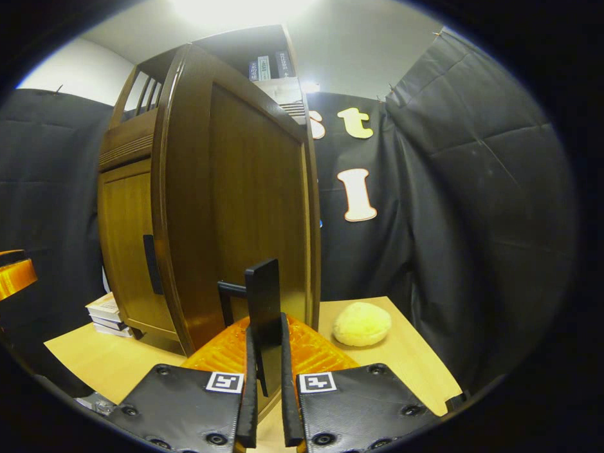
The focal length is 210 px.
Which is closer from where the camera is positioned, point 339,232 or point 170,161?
point 170,161

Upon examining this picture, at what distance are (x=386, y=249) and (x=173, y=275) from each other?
1037mm

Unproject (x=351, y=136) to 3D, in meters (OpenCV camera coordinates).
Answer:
(0.285, -0.547, 1.016)

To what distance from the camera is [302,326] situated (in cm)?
11.7

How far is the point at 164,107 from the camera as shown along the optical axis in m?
0.094

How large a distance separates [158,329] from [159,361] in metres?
0.124

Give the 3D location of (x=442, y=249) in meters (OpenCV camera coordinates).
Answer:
(0.572, 0.098, 0.698)

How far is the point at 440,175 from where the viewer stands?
673mm

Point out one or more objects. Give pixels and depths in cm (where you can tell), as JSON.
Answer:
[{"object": "tabletop", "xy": [114, 360]}, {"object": "yellow ball", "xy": [361, 324], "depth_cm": 49.2}]

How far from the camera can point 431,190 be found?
75.1 cm

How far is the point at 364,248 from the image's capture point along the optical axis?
1.007 m

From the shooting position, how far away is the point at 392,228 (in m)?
0.994

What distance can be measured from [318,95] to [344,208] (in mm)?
824

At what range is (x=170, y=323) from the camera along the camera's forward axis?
37.2 centimetres

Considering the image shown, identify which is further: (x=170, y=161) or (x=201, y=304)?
(x=201, y=304)

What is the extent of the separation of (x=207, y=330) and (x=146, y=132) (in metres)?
0.474

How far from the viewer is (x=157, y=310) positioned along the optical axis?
0.370m
